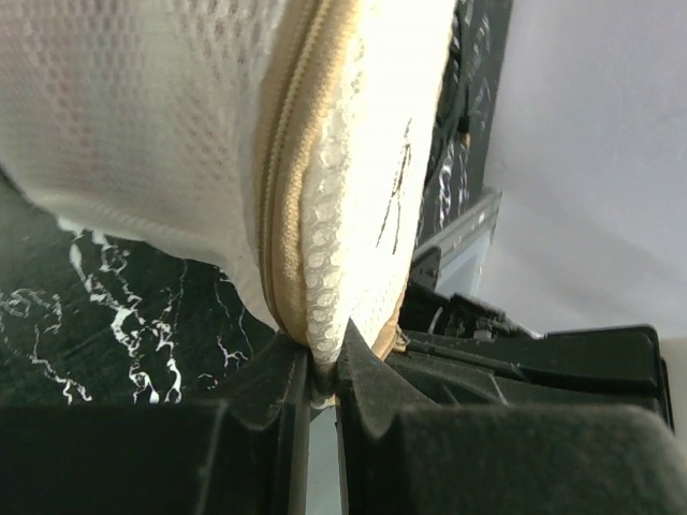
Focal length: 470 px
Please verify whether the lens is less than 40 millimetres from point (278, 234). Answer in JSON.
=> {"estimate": false}
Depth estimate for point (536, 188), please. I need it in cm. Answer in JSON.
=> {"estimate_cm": 66.4}
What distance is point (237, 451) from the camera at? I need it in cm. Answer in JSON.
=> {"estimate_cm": 4.1}
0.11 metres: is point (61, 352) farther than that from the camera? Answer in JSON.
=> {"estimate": true}
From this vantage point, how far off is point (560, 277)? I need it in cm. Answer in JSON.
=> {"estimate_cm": 70.0}
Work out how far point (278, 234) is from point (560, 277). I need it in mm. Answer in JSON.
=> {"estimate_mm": 701}
